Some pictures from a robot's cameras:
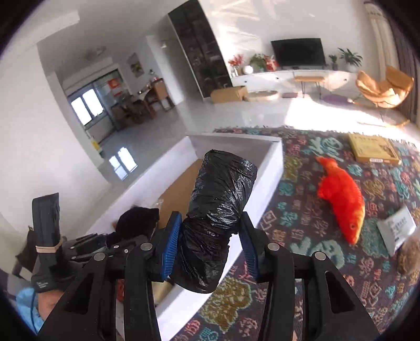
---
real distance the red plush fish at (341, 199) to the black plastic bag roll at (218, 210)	28.9 centimeters.
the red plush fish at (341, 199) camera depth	23.7 centimeters.
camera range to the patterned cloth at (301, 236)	26.1 centimeters.
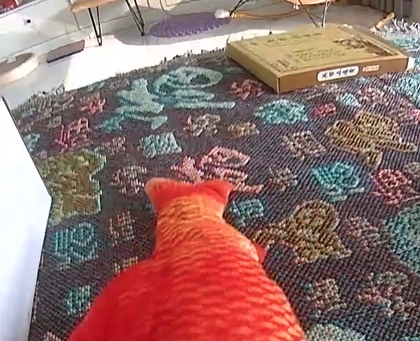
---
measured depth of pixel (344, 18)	226.0 centimeters.
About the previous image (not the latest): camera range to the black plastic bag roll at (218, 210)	10.8 centimeters.
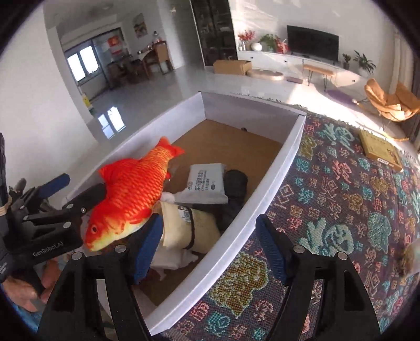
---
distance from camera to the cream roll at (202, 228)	23.1 centimeters.
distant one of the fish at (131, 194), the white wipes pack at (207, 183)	The white wipes pack.
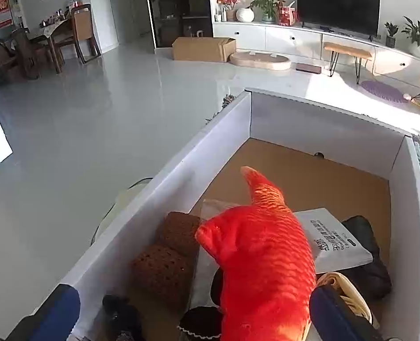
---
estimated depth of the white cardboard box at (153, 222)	28.8 centimeters.
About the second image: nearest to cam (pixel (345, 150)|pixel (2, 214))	Pixel (2, 214).
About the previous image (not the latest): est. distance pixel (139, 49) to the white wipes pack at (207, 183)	519.0 centimeters.
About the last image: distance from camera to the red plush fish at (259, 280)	14.9 centimeters.
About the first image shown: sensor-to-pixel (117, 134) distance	433.3 centimeters.
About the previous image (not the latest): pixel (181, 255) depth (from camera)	21.1 centimeters.
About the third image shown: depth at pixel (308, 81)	192.2 centimeters.
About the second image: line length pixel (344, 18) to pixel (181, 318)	250.2 centimeters.
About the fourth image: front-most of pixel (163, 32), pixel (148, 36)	Pixel (163, 32).
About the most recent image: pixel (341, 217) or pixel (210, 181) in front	Pixel (341, 217).
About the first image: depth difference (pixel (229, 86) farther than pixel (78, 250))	271.5 centimeters.
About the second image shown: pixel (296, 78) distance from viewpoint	40.0 centimeters.
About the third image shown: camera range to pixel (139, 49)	340.3 centimeters.
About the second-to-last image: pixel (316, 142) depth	37.6 centimeters.
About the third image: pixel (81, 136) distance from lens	137.8 centimeters.
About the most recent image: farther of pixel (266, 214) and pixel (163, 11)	Pixel (163, 11).
